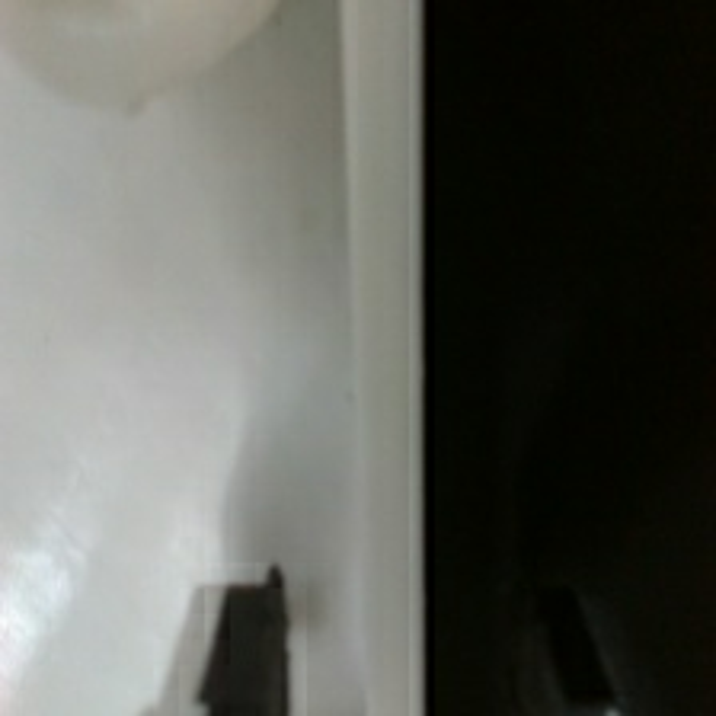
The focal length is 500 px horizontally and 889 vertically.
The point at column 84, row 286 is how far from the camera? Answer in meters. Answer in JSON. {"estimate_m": 0.081}
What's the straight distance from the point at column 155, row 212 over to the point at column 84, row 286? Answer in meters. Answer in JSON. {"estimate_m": 0.014}
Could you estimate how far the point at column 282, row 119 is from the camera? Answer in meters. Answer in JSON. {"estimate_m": 0.074}
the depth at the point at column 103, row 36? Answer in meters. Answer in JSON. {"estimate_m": 0.072}
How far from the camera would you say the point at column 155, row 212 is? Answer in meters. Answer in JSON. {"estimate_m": 0.078}
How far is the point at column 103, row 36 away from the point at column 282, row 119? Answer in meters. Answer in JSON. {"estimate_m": 0.026}
